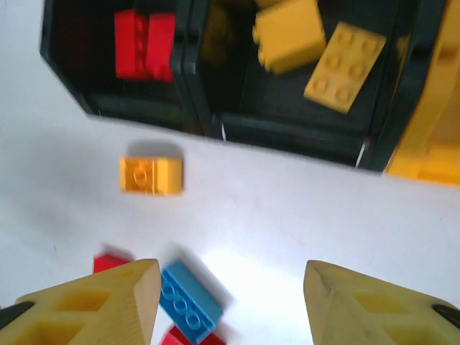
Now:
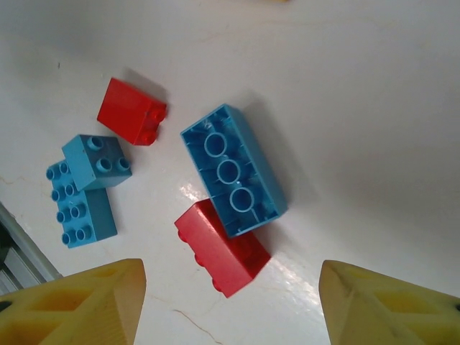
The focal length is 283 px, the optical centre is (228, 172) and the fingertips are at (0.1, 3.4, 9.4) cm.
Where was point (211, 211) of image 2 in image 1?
[179, 334]
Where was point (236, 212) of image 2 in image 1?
[194, 328]
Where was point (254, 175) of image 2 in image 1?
[196, 302]
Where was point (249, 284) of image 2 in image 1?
out of view
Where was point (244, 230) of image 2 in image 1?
[200, 339]
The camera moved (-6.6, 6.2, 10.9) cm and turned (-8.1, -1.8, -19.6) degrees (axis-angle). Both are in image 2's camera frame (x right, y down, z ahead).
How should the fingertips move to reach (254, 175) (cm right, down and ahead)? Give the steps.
Same point in image 1: (196, 302)
Lens distortion: small
Corrected for the turn = (196, 302) rotated by (8.1, 1.8, 19.6) degrees = (173, 241)
Parallax in x = 173 − 254 = -81 px
Pixels from centre = 173 − 228 = -55 px
Depth = (focal length × move right − pixels from centre × move ahead) / parallax = (283 × (-6.6) − (-55) × 10.9) / (-81) = (-1867.8 − (-599.5)) / (-81) = -1268.3 / (-81) = 15.7 cm
Right of the camera = (x − centre x) × depth / focal length = (254 − 228) × 15.7 / 283 = 1.4 cm
Down from the camera = (y − centre y) × depth / focal length = (175 − 172) × 15.7 / 283 = 0.2 cm
From the fingertips = (right, down, depth) − fingertips = (1.4, 0.2, 15.7) − (0.1, 3.4, 9.4) = (1.3, -3.2, 6.3) cm
Is that point where the fingertips would close? no
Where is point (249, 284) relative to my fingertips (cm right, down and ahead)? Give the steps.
Same point in image 1: out of view, so can't triangulate
Depth ≈ 17.0 cm
Right of the camera = (x − centre x) × depth / focal length = (249 − 228) × 17.0 / 283 = 1.3 cm
Down from the camera = (y − centre y) × depth / focal length = (284 − 172) × 17.0 / 283 = 6.7 cm
From the fingertips = (right, down, depth) − fingertips = (1.3, 6.7, 17.0) − (0.1, 3.4, 9.4) = (1.2, 3.3, 7.6) cm
Is that point where the fingertips would close? no
